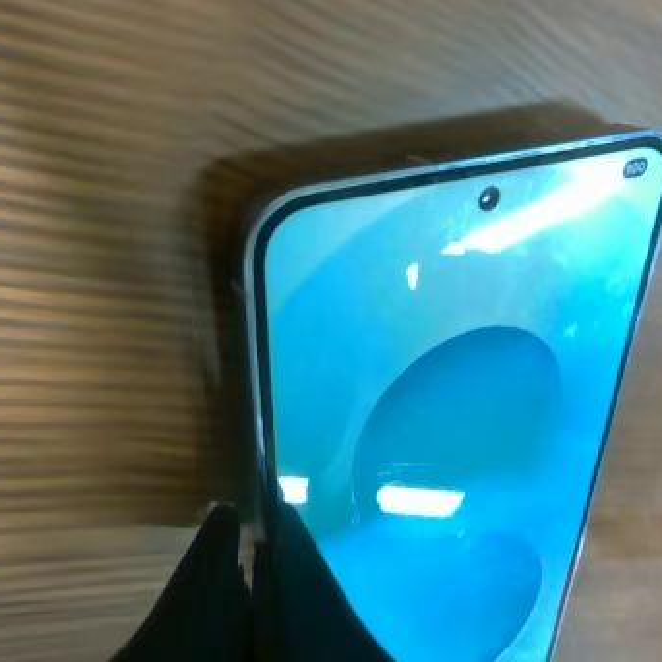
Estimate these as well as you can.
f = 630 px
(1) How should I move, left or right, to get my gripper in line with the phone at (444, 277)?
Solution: right
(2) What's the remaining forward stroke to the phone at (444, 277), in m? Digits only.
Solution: 0.010
